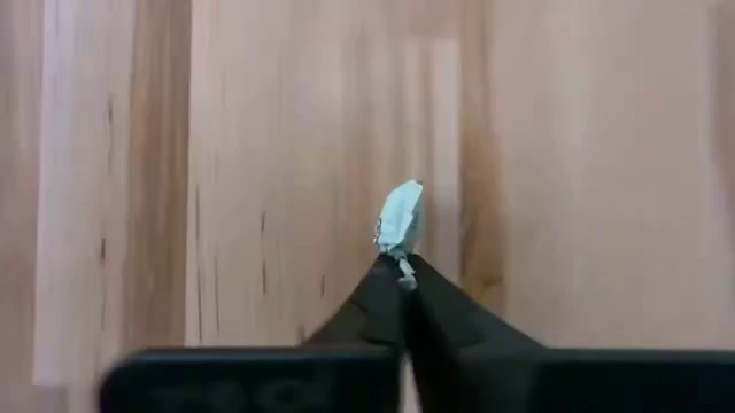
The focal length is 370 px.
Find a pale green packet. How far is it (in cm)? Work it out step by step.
Pixel: (399, 223)
Edge pixels: (375, 230), (420, 235)
Size in the image = √((420 − 375)² + (235 − 230)²) = 45 px
True size ≈ 1.3 cm
Depth = focal length × true size ÷ size in the image = 370 × 1.3 ÷ 45 = 10.7 cm
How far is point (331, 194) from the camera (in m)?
0.12
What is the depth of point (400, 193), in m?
0.11
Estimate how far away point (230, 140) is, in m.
0.12
